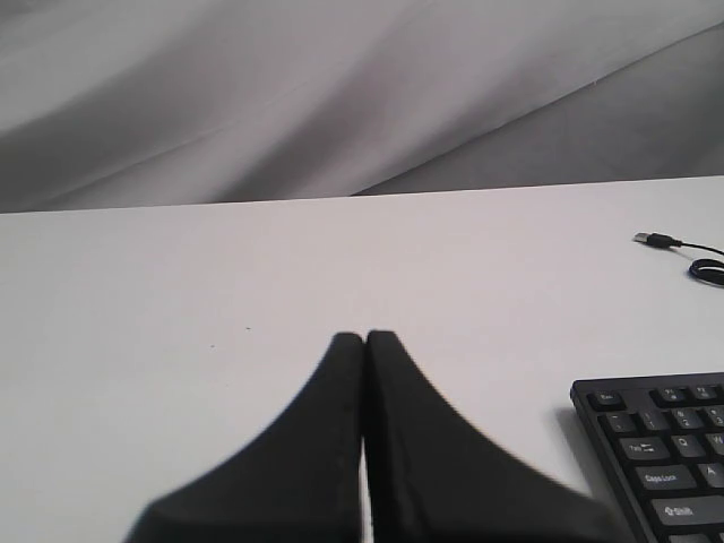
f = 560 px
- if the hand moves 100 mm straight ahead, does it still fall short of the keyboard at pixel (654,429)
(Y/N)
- Y
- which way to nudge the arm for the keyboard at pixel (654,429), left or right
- From what I can see, right.
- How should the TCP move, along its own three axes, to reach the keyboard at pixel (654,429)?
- Move the gripper 158 mm to the right, 128 mm down and 150 mm forward.
